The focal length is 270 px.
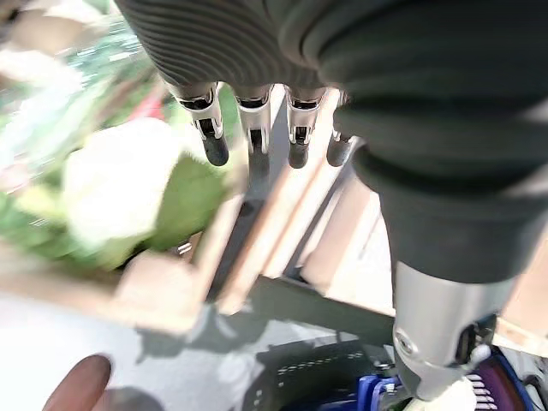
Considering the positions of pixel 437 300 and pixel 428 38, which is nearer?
pixel 428 38

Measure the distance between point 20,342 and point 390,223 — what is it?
71.3 cm

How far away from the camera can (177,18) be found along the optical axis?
66 mm

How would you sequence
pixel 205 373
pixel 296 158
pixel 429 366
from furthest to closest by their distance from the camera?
pixel 205 373, pixel 296 158, pixel 429 366

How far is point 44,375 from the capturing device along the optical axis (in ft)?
1.636

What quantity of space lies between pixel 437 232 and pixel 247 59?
0.071m

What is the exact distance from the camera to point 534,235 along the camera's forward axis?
6.9 cm

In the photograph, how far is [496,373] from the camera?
599mm

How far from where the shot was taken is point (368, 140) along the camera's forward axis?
2.66 inches

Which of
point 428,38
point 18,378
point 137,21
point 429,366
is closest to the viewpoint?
point 428,38

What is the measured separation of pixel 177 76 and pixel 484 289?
0.370 feet

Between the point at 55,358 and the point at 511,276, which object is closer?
the point at 511,276

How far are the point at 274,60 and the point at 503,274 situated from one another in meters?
0.086

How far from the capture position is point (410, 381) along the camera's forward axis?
0.110 metres

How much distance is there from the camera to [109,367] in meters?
0.542

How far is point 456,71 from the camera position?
0.048 metres

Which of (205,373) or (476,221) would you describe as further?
(205,373)

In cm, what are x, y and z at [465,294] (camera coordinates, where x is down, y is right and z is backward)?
(2.0, 5.0, -7.3)

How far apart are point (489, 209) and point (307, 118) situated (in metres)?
0.098

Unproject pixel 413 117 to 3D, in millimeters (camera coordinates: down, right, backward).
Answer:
(-21, 27, -56)

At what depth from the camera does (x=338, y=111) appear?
0.236 ft

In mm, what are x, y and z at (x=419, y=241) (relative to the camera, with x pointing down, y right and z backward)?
(5, 38, -73)

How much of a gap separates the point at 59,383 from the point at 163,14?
0.684 meters
